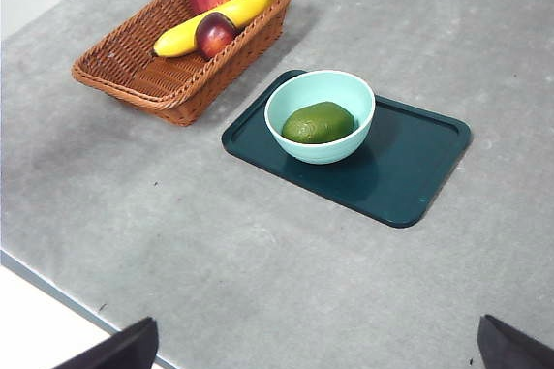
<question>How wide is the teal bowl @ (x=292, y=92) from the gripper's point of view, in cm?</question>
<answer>11.9 centimetres</answer>
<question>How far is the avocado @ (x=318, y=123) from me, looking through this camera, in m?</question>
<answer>0.468 metres</answer>
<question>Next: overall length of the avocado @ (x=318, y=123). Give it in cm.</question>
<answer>7.9 centimetres</answer>
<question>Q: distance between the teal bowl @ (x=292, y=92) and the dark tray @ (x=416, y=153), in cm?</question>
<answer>15.9 centimetres</answer>
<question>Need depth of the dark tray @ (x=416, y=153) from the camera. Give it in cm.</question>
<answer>49.3 centimetres</answer>
